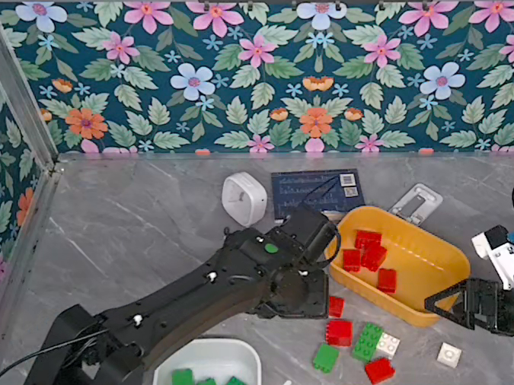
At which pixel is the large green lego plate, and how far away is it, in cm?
(371, 335), 94.2 cm
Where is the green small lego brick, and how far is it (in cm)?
(325, 357), 92.8 cm
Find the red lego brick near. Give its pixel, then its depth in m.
(379, 370), 0.911 m
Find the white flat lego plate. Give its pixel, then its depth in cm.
(449, 355), 92.6 cm
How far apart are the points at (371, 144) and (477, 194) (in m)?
0.25
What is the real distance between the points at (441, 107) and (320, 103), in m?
0.25
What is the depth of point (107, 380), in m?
0.45
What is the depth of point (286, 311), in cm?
75.4
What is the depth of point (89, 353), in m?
0.51
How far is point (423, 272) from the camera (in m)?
1.04
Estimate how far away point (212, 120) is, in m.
1.19
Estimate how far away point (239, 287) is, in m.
0.58
